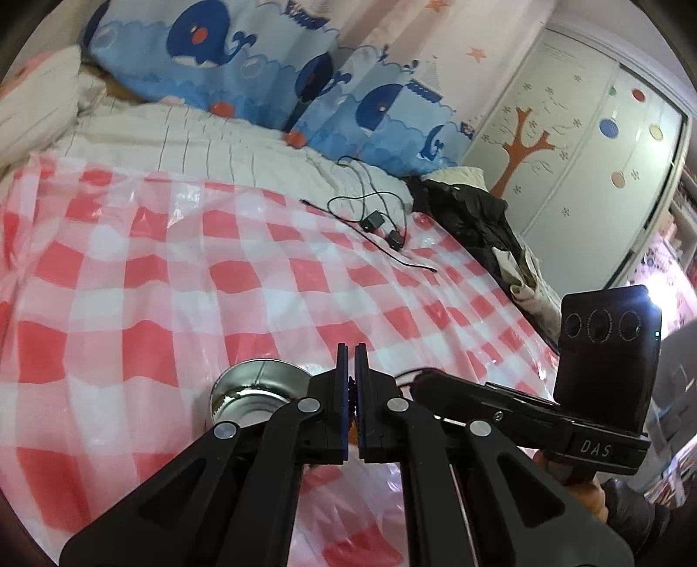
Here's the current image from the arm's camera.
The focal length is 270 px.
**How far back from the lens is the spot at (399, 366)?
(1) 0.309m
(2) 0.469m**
(1) 0.309m

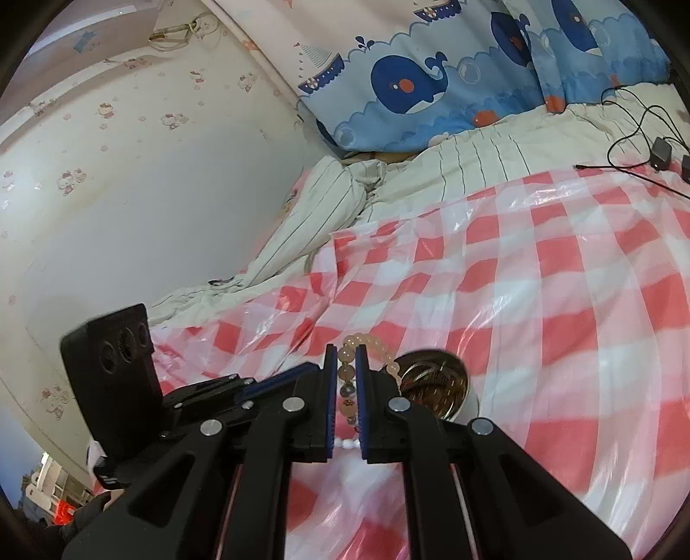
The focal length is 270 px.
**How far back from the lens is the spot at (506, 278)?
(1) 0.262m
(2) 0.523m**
(1) 0.262m

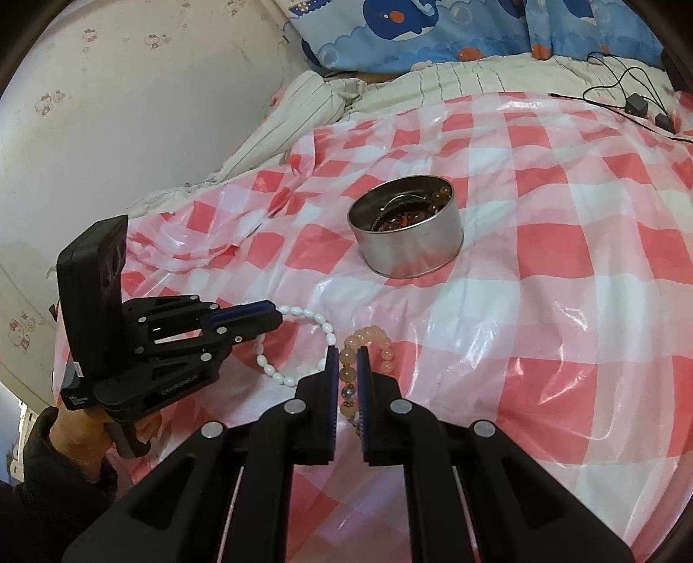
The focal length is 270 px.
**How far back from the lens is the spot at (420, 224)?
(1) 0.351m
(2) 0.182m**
(2) 0.182m

